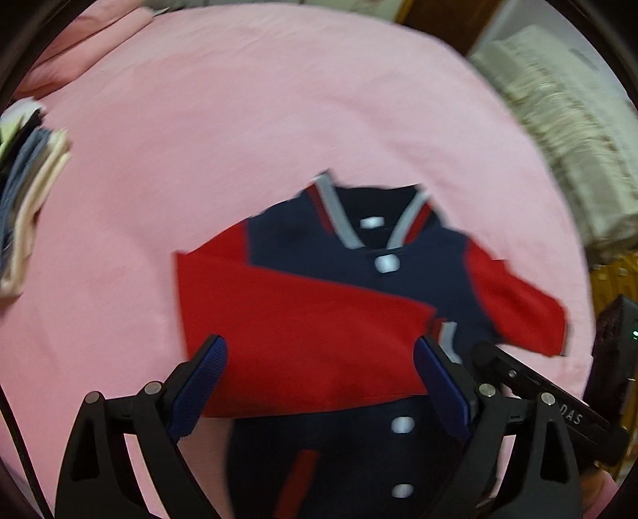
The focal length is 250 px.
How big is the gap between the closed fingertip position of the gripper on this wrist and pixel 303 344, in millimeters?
59

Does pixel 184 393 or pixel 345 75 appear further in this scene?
pixel 345 75

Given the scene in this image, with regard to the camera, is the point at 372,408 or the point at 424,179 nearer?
the point at 372,408

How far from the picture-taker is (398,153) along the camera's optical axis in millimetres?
302

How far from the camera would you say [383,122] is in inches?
12.67

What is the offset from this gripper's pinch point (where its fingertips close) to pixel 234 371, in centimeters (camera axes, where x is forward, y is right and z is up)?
(3.7, -6.4, -3.9)

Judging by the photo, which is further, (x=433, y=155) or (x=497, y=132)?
(x=497, y=132)

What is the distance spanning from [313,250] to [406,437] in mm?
191

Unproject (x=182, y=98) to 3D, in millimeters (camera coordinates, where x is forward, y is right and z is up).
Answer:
(266, -210, 266)

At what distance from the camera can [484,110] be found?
476 mm

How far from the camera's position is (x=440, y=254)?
250mm

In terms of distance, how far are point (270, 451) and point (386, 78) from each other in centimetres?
63.0

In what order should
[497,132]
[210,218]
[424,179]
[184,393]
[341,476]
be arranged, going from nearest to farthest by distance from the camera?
1. [184,393]
2. [341,476]
3. [210,218]
4. [424,179]
5. [497,132]

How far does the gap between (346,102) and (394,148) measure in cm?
11.3

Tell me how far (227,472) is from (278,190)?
268 millimetres

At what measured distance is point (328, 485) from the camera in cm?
15.3

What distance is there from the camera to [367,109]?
32.6cm

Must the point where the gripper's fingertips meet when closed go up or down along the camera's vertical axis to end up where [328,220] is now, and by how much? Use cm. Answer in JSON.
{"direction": "up", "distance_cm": 8.2}

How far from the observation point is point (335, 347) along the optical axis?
0.189 m

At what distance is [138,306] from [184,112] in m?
0.267

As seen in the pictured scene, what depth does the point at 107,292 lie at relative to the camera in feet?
0.560

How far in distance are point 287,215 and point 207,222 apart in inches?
3.07

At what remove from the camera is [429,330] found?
21.6 cm

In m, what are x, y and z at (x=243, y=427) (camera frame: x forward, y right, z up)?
(0.161, -0.060, -0.122)

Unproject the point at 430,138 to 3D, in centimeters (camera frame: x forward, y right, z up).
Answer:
(33.7, 18.1, 22.0)

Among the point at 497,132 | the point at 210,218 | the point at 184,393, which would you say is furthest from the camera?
the point at 497,132

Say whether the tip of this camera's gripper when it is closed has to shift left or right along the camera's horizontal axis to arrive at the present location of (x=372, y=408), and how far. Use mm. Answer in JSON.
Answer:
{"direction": "right", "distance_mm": 44}
